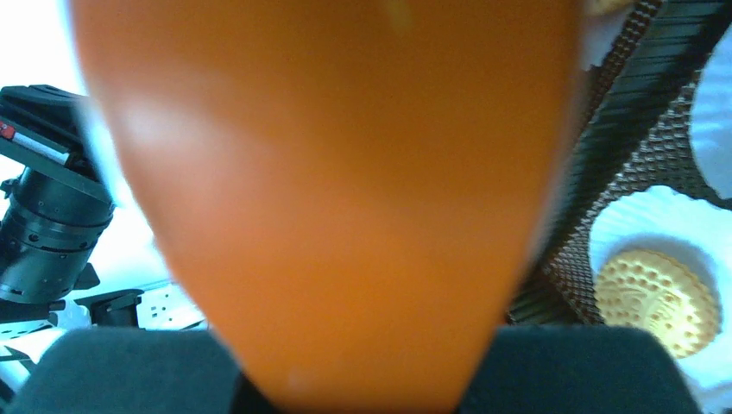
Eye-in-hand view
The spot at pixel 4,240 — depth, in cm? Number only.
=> 25.2
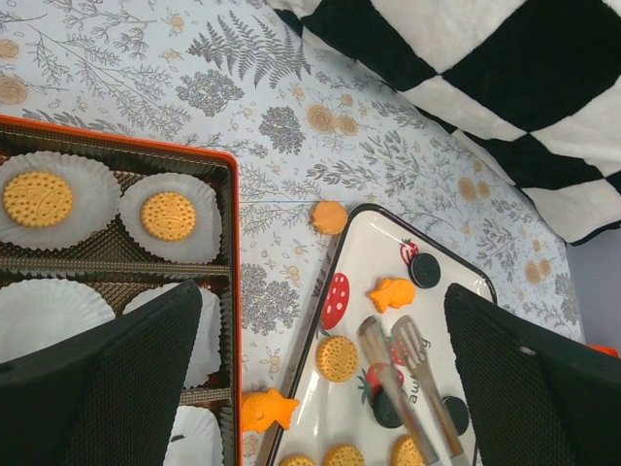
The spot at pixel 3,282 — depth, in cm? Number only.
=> 32.1
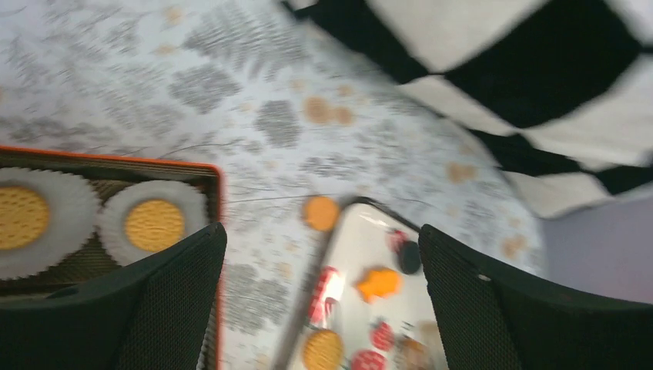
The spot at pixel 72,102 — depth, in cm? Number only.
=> 29.7
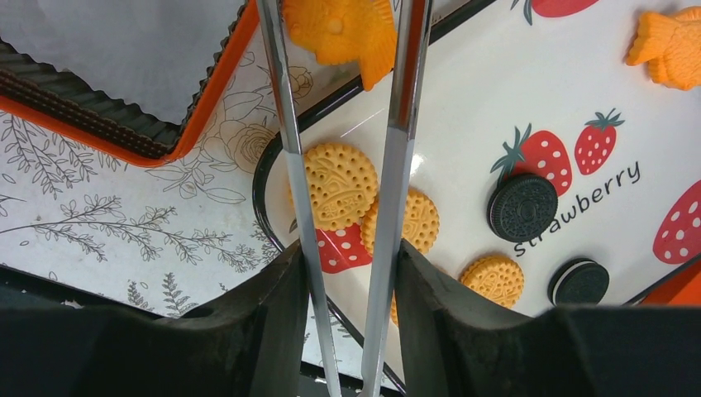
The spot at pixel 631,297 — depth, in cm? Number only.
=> 30.1
